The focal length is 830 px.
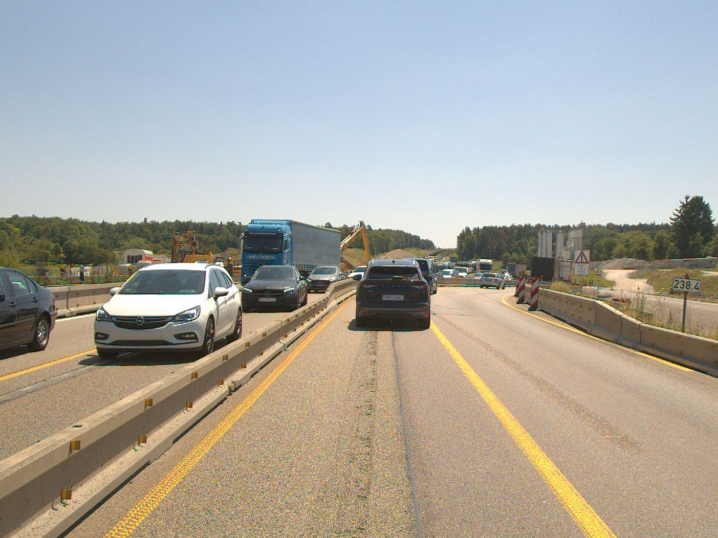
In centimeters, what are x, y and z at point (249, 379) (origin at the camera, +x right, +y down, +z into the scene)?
(-139, 135, 1065)

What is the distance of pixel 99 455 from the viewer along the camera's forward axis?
17.5 feet

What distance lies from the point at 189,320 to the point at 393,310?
21.0ft

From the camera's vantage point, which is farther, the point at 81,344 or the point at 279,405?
the point at 81,344

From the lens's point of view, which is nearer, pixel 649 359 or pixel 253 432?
pixel 253 432

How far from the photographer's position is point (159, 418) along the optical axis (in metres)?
6.68

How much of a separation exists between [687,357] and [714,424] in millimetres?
6048

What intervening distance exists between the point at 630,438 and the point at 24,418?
582cm

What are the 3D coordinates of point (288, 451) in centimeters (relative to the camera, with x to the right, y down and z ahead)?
(-57, 142, 678)

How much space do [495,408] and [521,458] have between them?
222 centimetres

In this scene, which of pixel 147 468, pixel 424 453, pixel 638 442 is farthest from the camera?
pixel 638 442

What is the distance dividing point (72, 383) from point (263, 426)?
3.93 metres

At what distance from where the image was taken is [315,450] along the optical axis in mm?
6793

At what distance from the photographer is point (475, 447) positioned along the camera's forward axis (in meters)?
6.93

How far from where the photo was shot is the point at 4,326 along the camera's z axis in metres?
13.0

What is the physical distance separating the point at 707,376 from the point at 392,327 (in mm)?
8703

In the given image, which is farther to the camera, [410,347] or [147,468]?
[410,347]

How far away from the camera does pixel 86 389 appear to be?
10062 millimetres

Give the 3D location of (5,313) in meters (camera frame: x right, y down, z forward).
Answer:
(-5.48, 0.65, 13.12)

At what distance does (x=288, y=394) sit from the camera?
9760mm

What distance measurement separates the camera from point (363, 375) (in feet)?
37.1

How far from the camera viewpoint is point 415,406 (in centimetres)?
887

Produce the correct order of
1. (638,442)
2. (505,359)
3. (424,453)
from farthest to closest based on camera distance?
1. (505,359)
2. (638,442)
3. (424,453)
